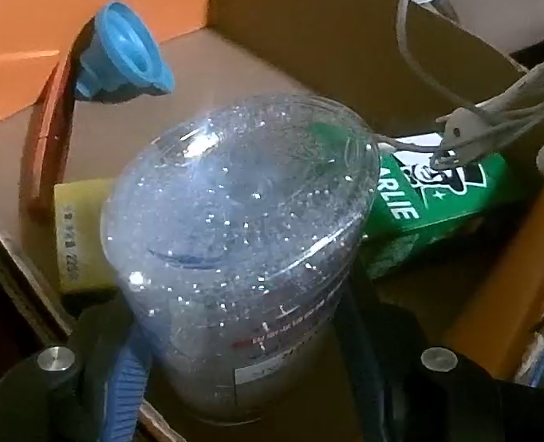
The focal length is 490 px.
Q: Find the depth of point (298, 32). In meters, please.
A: 0.327 meters
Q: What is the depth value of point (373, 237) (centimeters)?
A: 20.9 centimeters
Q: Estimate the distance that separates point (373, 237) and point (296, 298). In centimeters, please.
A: 12.2 centimeters
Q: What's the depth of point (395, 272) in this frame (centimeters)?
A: 24.3 centimeters
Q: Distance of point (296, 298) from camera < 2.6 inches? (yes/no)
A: no
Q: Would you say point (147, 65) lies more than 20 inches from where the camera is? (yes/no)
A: no
